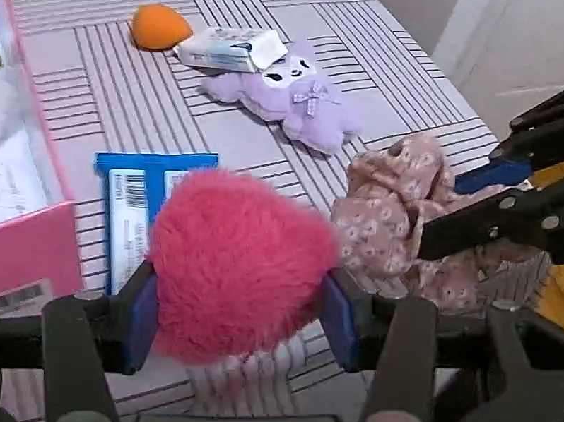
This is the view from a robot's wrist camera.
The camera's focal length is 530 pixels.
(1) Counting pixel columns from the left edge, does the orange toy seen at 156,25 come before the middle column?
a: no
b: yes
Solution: b
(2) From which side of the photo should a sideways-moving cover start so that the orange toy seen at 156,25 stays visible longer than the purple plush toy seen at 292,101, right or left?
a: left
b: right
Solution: b
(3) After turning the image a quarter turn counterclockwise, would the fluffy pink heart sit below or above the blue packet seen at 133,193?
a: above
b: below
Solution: a
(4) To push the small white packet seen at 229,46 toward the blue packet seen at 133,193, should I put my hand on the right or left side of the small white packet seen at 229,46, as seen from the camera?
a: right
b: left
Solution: a
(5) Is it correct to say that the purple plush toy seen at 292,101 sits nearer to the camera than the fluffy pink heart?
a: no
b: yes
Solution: a
